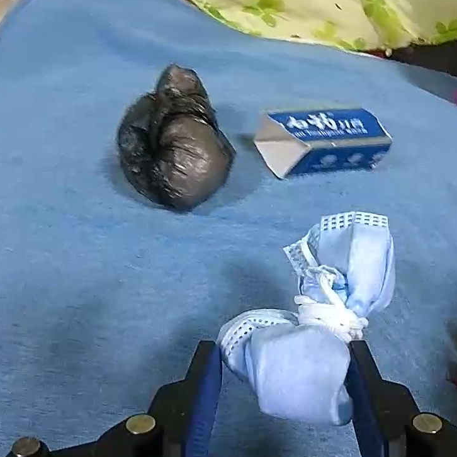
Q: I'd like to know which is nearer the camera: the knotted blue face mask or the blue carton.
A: knotted blue face mask
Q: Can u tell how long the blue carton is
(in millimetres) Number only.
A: 105
